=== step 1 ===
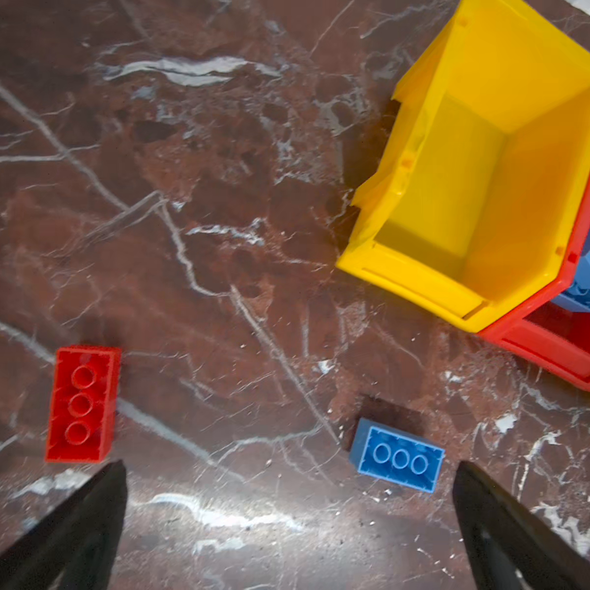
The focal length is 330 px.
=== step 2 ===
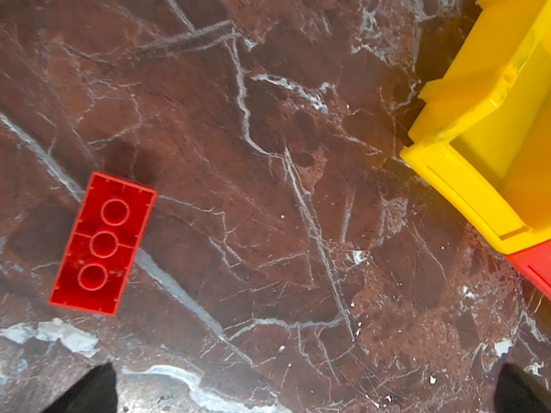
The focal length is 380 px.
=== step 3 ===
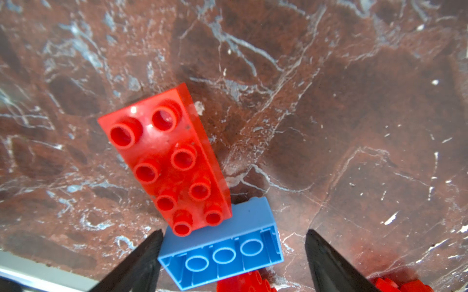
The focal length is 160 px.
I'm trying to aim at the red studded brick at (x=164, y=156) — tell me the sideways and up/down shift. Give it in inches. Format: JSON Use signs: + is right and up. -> {"right_in": -1.1, "up_in": 2.1}
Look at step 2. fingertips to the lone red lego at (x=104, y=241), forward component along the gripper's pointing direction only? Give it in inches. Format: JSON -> {"answer_in": 4.0}
